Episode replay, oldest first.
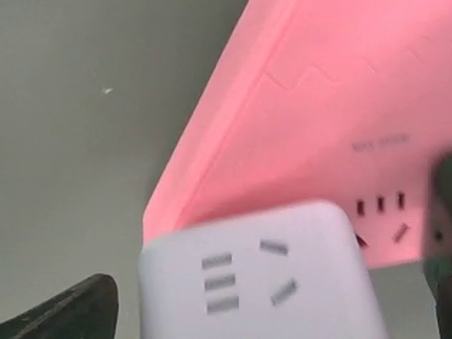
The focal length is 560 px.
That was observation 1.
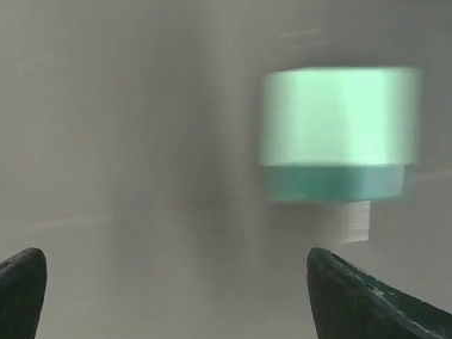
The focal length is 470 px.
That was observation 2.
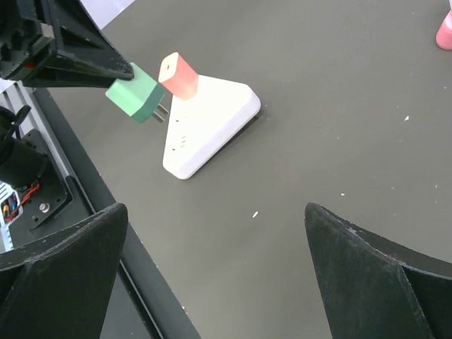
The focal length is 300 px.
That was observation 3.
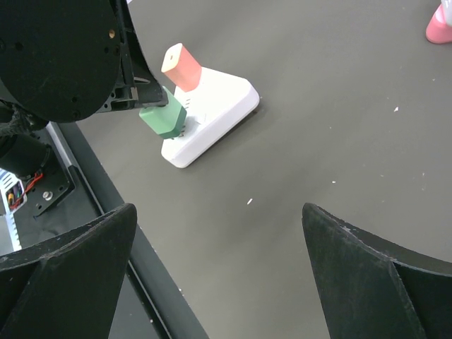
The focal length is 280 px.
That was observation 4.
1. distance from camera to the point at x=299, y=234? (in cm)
27.2 centimetres.
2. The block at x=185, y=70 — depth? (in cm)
34.1 centimetres.
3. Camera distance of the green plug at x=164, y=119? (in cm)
29.6 centimetres.
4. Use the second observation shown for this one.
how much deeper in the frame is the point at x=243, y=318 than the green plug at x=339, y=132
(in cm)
3.6 centimetres.
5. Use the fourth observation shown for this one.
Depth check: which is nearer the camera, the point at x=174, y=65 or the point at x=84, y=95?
The point at x=84, y=95.
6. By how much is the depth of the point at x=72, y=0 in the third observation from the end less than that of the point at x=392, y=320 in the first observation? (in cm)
4.0 centimetres.
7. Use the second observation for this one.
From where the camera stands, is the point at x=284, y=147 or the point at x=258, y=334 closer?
The point at x=284, y=147.
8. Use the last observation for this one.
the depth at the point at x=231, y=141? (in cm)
34.8 centimetres.
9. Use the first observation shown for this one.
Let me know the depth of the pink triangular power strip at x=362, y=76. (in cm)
13.7 centimetres.
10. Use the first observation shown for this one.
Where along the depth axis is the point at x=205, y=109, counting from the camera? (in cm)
15.8 centimetres.
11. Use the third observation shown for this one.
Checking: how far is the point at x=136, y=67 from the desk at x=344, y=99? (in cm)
23.1 centimetres.
